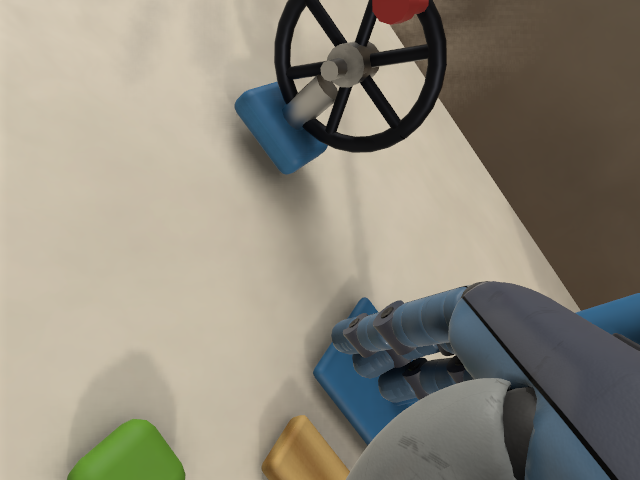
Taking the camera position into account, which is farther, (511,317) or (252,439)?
(252,439)

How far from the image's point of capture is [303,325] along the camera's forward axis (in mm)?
400

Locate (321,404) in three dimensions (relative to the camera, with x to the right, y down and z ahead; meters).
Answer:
(0.001, 0.139, 0.375)

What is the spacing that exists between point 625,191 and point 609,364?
212.5 centimetres

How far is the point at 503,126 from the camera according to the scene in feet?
6.22

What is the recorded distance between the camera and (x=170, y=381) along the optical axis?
29.2 cm

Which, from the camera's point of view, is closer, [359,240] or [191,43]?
[191,43]

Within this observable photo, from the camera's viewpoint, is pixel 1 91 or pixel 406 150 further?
pixel 406 150

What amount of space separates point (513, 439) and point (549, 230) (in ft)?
7.15

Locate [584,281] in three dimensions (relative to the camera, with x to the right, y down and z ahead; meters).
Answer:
(1.213, 0.190, 2.033)

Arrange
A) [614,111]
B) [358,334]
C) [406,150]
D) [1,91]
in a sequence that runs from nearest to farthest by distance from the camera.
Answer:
[358,334] → [1,91] → [406,150] → [614,111]

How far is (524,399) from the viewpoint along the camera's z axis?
0.07m

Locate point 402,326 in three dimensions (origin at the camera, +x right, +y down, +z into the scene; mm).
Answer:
(26, 27, 140)

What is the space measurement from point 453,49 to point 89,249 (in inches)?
74.45

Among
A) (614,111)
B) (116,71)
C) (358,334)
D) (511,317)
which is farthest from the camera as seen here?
(614,111)

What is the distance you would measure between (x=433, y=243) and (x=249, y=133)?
1.104 ft

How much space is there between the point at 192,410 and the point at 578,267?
7.005 ft

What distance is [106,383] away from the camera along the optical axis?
26.5cm

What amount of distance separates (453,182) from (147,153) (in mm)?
625

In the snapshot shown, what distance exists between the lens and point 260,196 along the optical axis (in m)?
0.43

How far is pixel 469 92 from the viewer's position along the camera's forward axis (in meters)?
1.90

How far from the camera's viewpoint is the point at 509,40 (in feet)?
5.75

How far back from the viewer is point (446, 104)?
1.96 meters
